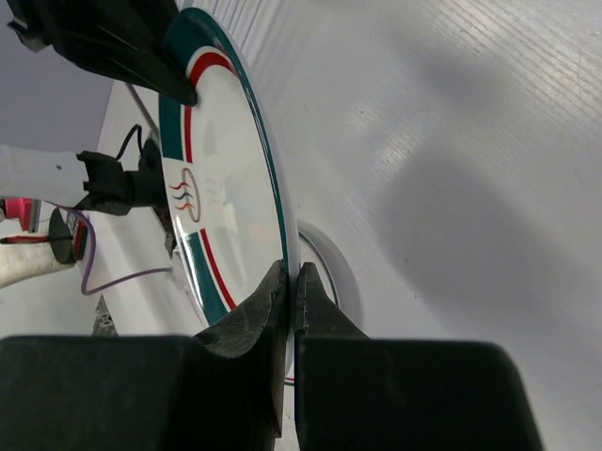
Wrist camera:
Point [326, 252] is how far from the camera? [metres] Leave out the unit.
0.41
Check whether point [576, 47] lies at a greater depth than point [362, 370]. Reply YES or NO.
YES.
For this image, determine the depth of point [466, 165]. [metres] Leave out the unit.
0.30
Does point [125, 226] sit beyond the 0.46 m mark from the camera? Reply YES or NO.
YES.
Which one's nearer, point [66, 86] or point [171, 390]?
point [171, 390]
